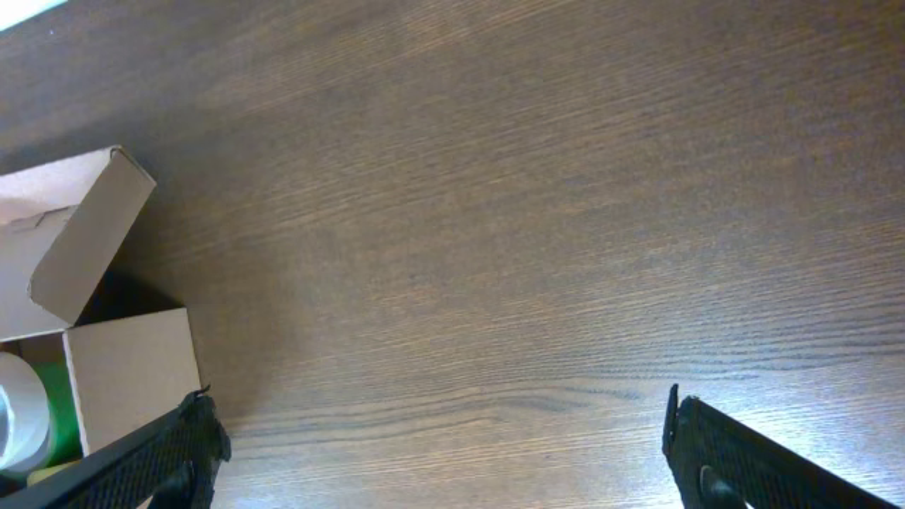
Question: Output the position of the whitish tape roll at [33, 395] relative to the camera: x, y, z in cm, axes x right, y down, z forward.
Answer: (-31.5, 10.8, 34.6)

